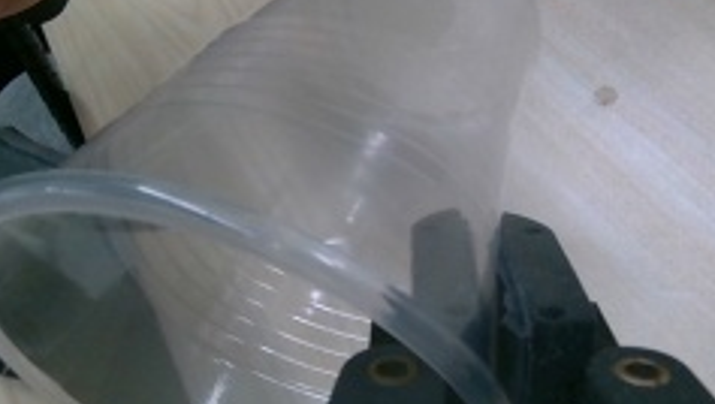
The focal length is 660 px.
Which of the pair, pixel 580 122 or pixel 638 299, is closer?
pixel 638 299

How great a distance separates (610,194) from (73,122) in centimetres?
24.0

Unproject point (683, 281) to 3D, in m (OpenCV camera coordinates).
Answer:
(0.076, 0.019, 0.146)

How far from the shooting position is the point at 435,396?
0.068 m

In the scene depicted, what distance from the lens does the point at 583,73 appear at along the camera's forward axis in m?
0.183

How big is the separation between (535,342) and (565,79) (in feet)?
0.412

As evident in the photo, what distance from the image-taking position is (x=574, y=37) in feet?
0.621

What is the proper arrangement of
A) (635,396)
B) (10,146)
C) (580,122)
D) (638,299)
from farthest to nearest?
(580,122)
(638,299)
(10,146)
(635,396)

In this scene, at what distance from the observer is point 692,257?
0.147 meters

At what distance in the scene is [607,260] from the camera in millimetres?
157

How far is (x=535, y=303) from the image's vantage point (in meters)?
0.082

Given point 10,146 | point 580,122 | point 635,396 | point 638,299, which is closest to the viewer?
point 635,396

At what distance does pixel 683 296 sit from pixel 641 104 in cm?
5.4

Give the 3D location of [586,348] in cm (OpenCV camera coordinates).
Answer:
(2.8, 1.8, 7.7)

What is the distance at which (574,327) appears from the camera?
0.253 ft

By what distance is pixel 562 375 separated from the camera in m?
0.077

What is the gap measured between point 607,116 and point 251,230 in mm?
128

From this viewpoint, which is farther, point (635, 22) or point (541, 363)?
point (635, 22)

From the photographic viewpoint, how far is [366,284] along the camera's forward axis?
7.6cm

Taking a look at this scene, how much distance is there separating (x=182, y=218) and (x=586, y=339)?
50 mm

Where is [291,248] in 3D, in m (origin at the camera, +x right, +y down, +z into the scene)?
(-0.007, 0.005, 0.076)

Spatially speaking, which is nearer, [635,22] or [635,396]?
[635,396]

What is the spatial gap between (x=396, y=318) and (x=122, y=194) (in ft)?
0.116
